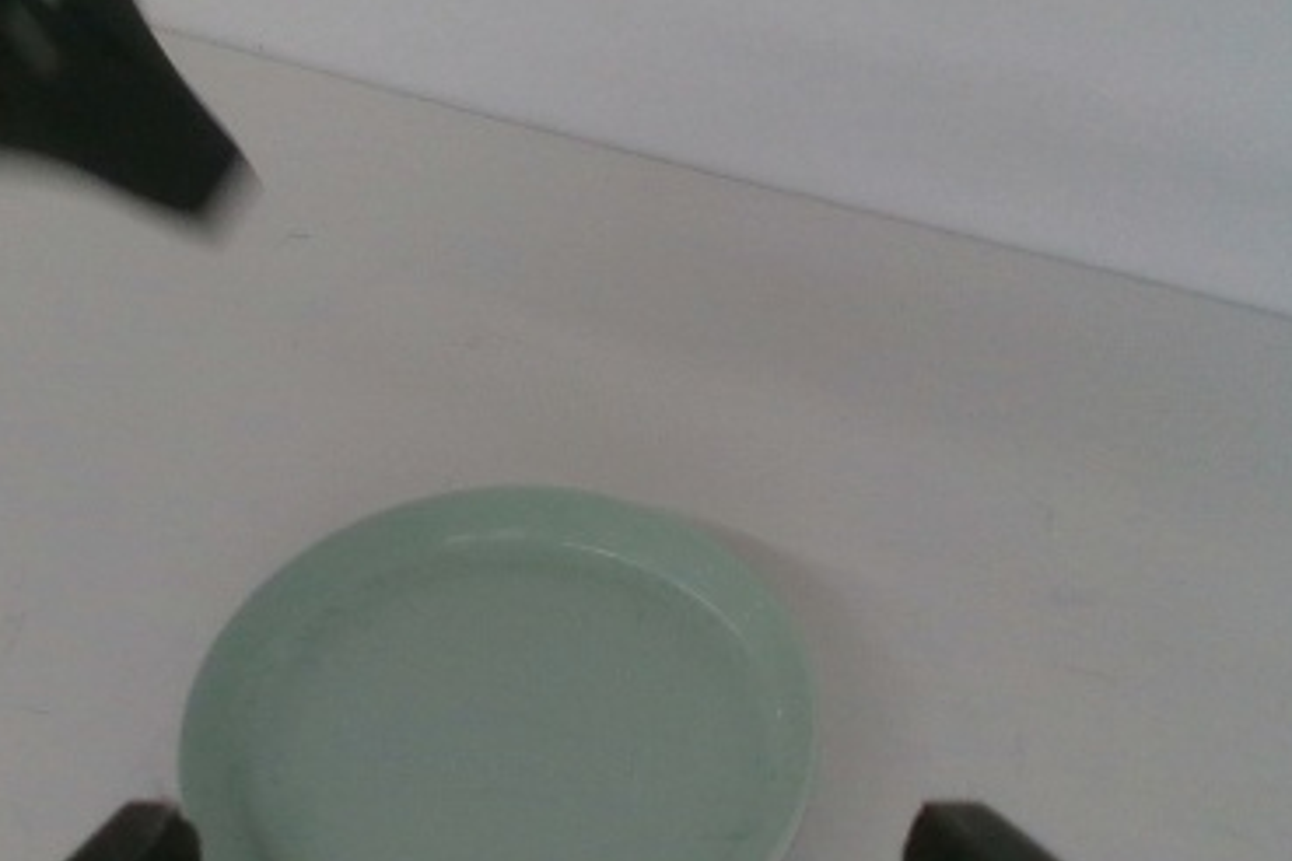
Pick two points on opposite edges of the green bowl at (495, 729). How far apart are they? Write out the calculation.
Actual size ≈ 18.3 cm
Opposite edges: (183, 752), (810, 752)
Apparent size = 810 - 183 = 627 px
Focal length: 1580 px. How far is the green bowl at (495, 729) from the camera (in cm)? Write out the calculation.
Distance = focal length · actual size / apparent size = 1580 · 18.3 / 627 = 46.1 cm
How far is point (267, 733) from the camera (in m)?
0.491
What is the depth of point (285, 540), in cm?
55.5
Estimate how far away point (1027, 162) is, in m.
0.609
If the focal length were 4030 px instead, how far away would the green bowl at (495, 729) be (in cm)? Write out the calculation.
Distance = focal length · actual size / apparent size = 4030 · 18.3 / 627 = 117.6 cm
